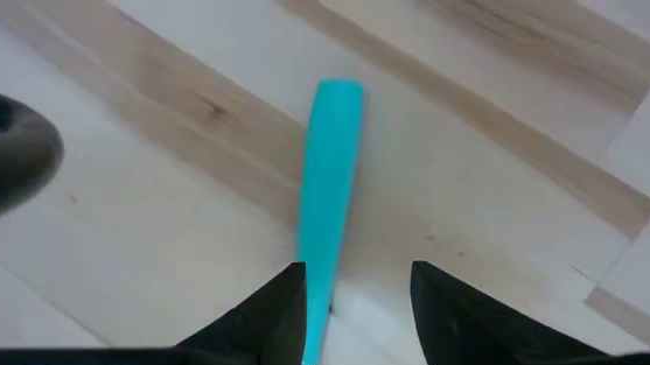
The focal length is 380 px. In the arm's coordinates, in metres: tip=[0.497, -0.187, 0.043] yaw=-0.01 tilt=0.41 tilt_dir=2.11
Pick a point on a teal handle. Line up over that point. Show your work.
Teal handle: pixel (334, 127)
Where the gripper would land: (378, 260)
Gap right in the image ≈ -0.016 m
Gap up in the image ≈ 0.052 m
Image right, in the arm's axes = (cos(yaw), sin(yaw)) = (cos(-0.01), sin(-0.01)) = (1.000, -0.010)
Image up, in the arm's axes = (-sin(yaw), cos(yaw)) = (0.010, 1.000)
Move = gap right * image right + gap up * image up = -0.016 * (1.000, -0.010) + 0.052 * (0.010, 1.000) = (-0.015, 0.052) m
Target = tip + move = (0.497, -0.187) + (-0.015, 0.052) = (0.482, -0.135) m
Length of the move = sqrt((-0.015)^2 + 0.052^2) = 0.054 m
Lined up to begin with (within 0.02 m)? 0.054 >= 0.02, so no
